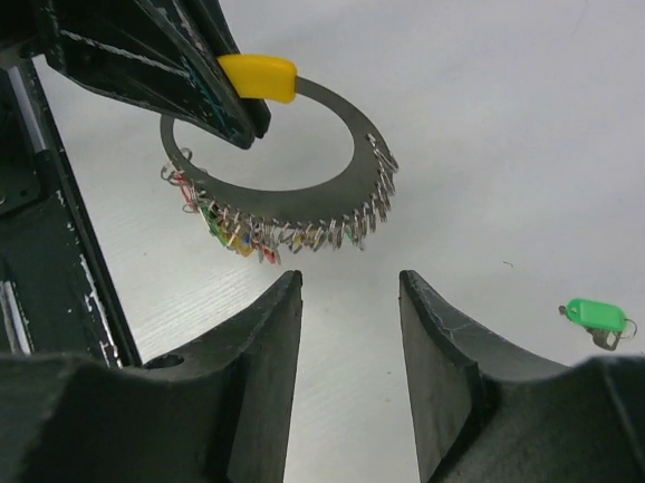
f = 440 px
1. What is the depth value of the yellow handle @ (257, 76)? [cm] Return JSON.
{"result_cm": 16.7}
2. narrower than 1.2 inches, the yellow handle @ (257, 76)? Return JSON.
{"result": true}
